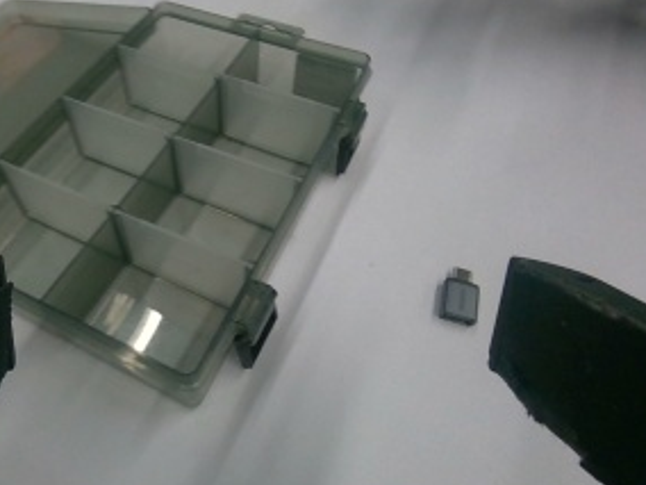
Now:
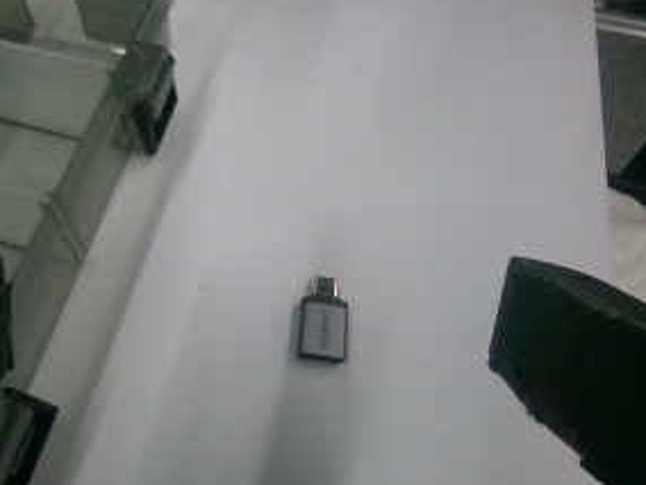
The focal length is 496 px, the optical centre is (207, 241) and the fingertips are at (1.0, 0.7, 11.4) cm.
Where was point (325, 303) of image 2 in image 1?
[463, 283]
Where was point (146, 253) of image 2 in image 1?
[332, 238]
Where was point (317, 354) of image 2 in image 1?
[455, 316]
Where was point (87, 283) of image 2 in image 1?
[292, 248]
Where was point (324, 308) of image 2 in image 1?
[462, 287]
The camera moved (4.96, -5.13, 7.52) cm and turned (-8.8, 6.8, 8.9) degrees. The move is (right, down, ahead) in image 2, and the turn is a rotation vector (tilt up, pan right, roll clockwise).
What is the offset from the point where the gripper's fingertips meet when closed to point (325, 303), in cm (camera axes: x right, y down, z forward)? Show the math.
In image 1: (463, 283)
Lens distortion: small
Without the rotation = (463, 283) rotated by (8.8, -6.8, -8.9) degrees = (391, 173)
Parallax in y = 173 - 303 = -130 px
Pixels from centre = 173 - 241 = -68 px
Depth = (focal length × move down - pixels from centre × move ahead) / parallax = (496 × (-5.13) - (-68) × 7.52) / (-130) = (-2544.48 - (-511.36)) / (-130) = -2033.12 / (-130) = 15.6 cm
Right of the camera = (x - centre x) × depth / focal length = (325 - 207) × 15.6 / 496 = 3.7 cm
Down from the camera = (y - centre y) × depth / focal length = (303 - 241) × 15.6 / 496 = 1.9 cm
From the fingertips = (right, down, depth) - fingertips = (3.7, 1.9, 15.6) - (1.0, 0.7, 11.4) = (2.7, 1.2, 4.2) cm
Would closing now pinch that exact spot? no
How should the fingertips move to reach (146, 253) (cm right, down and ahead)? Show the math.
In image 1: (332, 238)
Lens distortion: small
Without the rotation = (332, 238) rotated by (8.8, -6.8, -8.9) degrees = (265, 148)
Parallax in x = 265 - 146 = 119 px
Pixels from centre = 265 - 207 = 58 px
Depth = (focal length × move right - pixels from centre × move ahead) / parallax = (496 × 4.96 - 58 × 7.52) / 119 = (2460.16 - 436.16) / 119 = 2024 / 119 = 17.0 cm
Right of the camera = (x - centre x) × depth / focal length = (146 - 207) × 17.0 / 496 = -2.1 cm
Down from the camera = (y - centre y) × depth / focal length = (253 - 241) × 17.0 / 496 = 0.4 cm
From the fingertips = (right, down, depth) - fingertips = (-2.1, 0.4, 17.0) - (1.0, 0.7, 11.4) = (-3.1, -0.3, 5.6) cm
Would closing now pinch that exact spot? no
